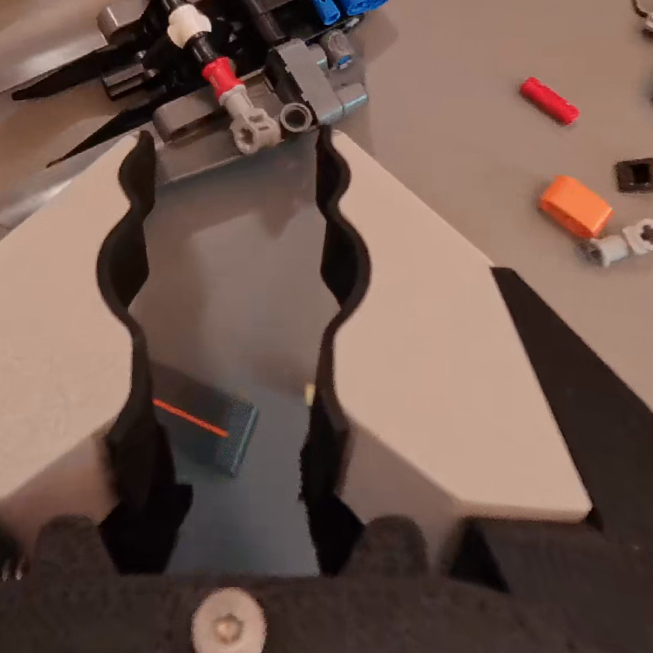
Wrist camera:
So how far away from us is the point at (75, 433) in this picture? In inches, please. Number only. 2.7
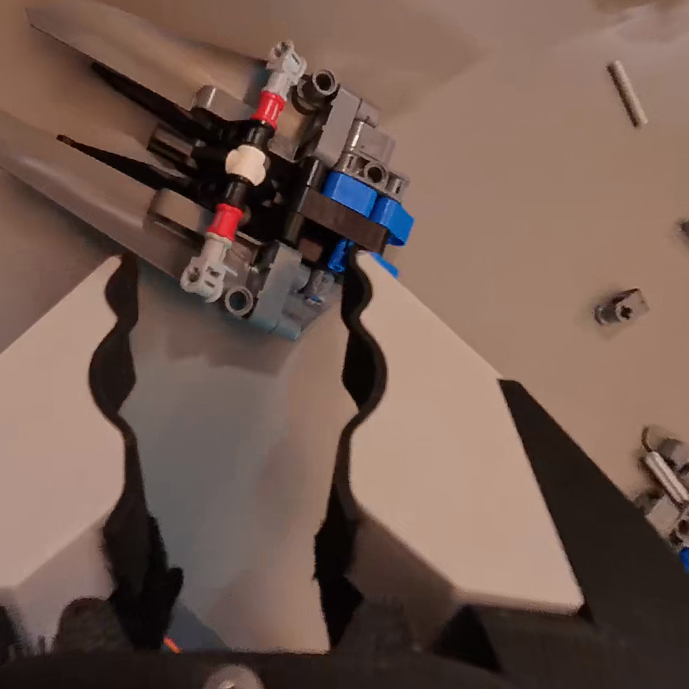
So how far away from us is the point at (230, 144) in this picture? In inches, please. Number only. 5.5
